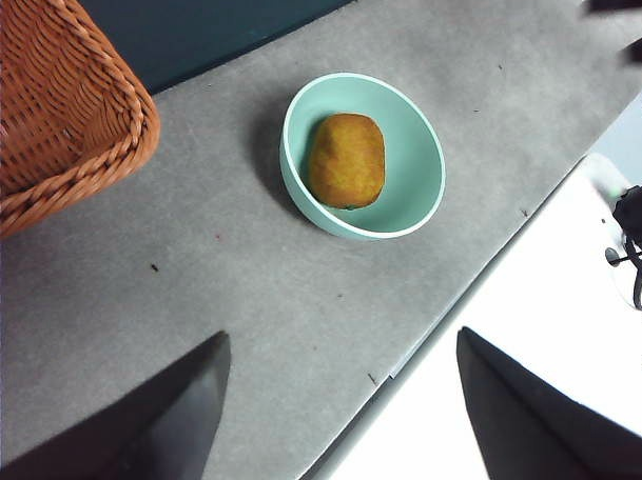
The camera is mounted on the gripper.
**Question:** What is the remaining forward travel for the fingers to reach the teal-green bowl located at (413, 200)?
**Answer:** 8.8 in

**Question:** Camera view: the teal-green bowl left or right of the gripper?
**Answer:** right

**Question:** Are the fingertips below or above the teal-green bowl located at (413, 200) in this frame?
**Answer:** below

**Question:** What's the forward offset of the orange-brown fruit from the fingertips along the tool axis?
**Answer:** 8.4 in

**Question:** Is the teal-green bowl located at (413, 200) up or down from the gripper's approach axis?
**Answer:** down

